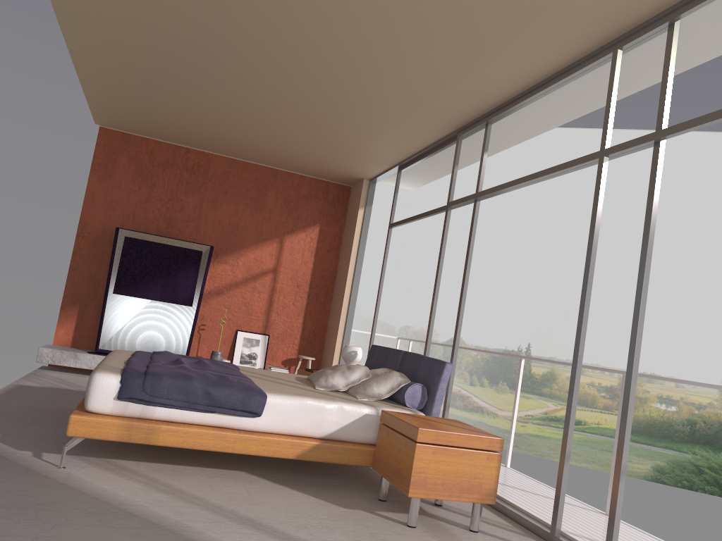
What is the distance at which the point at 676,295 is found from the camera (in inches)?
878

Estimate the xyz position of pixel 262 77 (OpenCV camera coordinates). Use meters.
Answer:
(-0.88, -1.74, 5.61)

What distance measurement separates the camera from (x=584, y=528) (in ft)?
12.8

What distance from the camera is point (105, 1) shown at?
4.66 metres

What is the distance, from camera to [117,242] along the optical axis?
7782 millimetres

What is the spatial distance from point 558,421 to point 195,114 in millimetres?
19858

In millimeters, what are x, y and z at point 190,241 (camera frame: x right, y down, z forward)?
(-2207, -369, 8071)

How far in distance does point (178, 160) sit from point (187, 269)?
60.9 inches

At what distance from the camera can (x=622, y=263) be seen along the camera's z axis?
75.8ft

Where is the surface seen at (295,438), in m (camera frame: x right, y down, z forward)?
(-0.42, 1.08, 4.02)

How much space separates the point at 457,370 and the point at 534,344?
3.10 m

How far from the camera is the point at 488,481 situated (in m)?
3.67

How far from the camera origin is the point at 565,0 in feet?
12.1

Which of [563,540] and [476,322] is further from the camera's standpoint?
[476,322]

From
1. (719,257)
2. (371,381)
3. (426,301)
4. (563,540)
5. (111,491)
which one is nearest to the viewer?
(111,491)

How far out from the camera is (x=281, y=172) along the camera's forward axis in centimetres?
887

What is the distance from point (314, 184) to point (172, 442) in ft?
18.8

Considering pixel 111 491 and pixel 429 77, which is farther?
pixel 429 77

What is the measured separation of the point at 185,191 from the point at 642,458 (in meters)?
19.7

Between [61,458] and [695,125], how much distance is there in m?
3.92

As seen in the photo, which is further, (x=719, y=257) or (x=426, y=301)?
(x=426, y=301)

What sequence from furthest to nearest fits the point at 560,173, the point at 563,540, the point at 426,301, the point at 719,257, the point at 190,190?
the point at 426,301, the point at 719,257, the point at 190,190, the point at 560,173, the point at 563,540

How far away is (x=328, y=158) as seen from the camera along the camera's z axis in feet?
26.0
